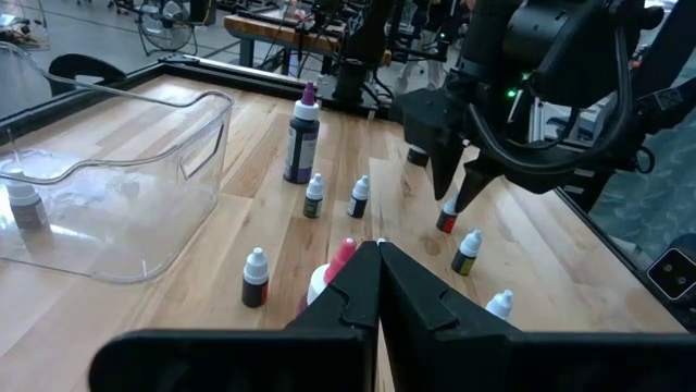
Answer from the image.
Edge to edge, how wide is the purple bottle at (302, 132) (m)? 0.031 m
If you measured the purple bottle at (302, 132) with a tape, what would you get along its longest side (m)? 0.118 m
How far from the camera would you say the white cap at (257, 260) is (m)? 0.247 m
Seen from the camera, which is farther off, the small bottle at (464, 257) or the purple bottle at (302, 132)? the purple bottle
